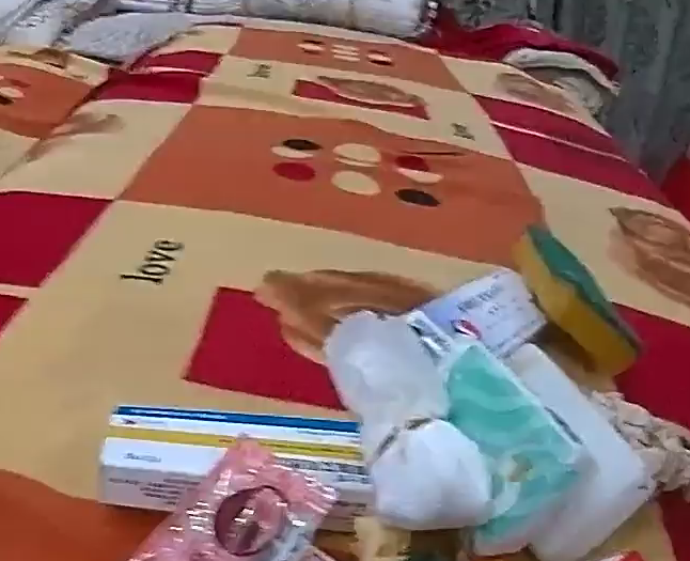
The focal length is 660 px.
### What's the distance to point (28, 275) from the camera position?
34.1 cm

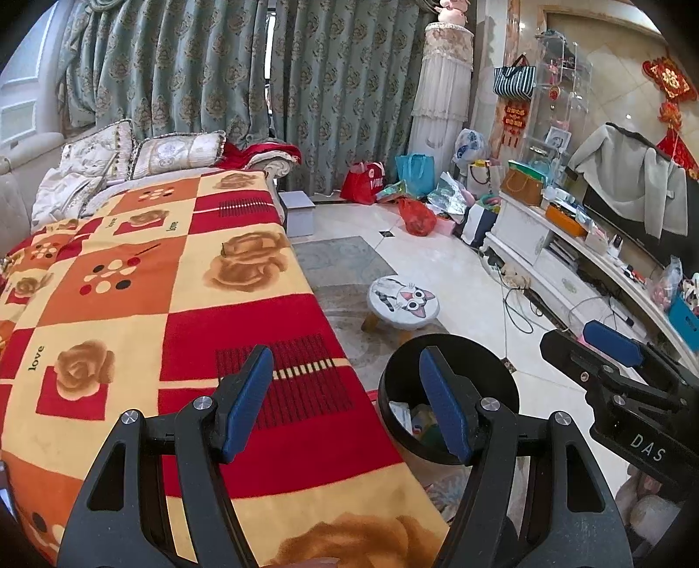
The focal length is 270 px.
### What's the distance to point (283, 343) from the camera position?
33.0 cm

